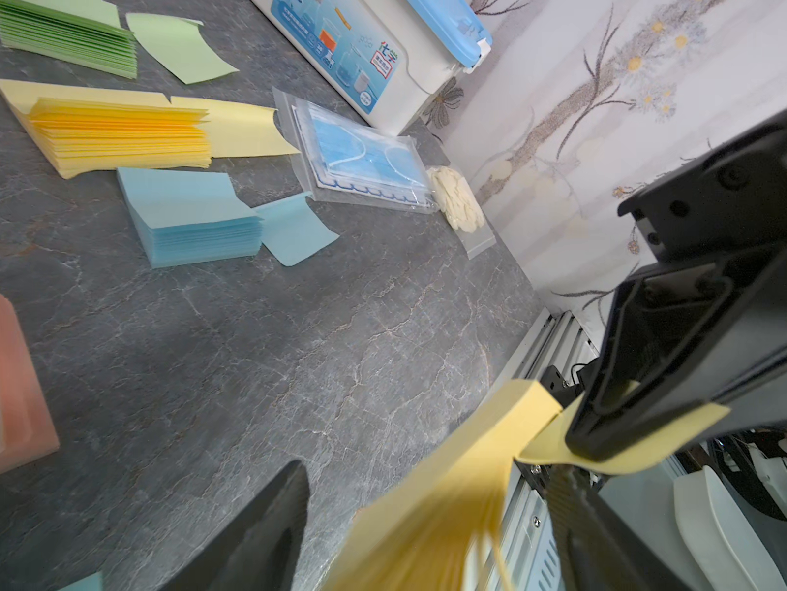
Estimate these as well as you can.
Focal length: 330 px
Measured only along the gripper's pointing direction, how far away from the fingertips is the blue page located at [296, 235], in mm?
Close to 260mm.
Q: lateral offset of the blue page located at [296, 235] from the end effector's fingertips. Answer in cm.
12.9cm to the left to line up with the blue page located at [296, 235].
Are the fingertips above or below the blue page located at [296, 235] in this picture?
In the picture, the fingertips are below the blue page located at [296, 235].
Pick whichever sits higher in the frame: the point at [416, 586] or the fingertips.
The fingertips are higher in the frame.
